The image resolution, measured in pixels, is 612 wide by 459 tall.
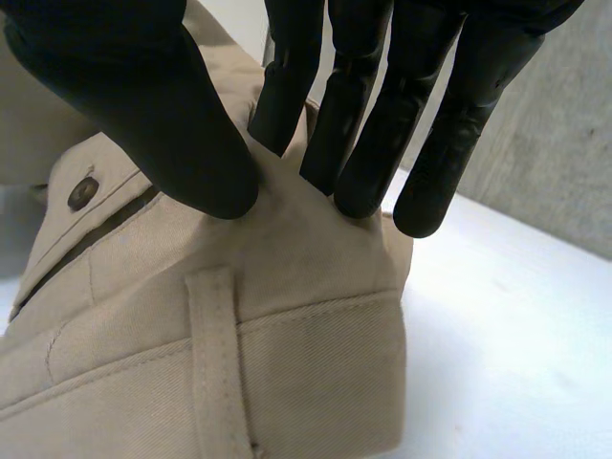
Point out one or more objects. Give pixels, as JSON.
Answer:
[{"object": "fabric", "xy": [191, 364]}]

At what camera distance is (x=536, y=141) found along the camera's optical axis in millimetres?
551

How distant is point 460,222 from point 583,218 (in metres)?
0.18

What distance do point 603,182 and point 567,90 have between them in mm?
135

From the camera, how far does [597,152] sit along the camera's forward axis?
0.51m

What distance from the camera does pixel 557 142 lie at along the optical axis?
0.54 m

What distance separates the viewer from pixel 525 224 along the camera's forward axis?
0.56m

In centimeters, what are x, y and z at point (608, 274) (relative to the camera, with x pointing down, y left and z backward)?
(6.1, -38.7, -47.2)

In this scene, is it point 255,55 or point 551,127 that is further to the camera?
point 255,55

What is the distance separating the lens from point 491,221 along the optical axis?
544 mm

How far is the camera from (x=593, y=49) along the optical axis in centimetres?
48.7

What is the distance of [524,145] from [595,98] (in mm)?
99

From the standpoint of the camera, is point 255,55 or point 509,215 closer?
point 509,215

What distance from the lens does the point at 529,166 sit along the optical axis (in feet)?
1.86

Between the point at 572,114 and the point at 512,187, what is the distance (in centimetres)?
12.7

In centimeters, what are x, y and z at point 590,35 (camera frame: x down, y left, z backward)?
(-24.8, -37.5, -48.7)

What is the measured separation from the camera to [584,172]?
1.709 ft
